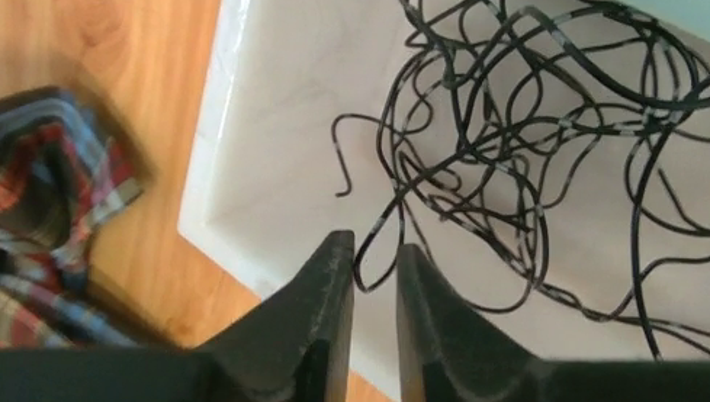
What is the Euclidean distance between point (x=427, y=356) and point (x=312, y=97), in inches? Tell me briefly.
The actual distance between point (x=427, y=356) and point (x=312, y=97) is close to 5 in.
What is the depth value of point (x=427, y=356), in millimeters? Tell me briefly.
The range from the camera to point (x=427, y=356) is 81 mm.
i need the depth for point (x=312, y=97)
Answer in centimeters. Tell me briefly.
The depth of point (x=312, y=97) is 19 cm.
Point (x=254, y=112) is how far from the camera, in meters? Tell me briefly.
The range from the camera to point (x=254, y=112) is 0.17 m.
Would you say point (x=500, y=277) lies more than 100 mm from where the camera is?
yes
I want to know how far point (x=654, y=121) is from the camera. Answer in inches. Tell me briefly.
Point (x=654, y=121) sits 6 in from the camera.
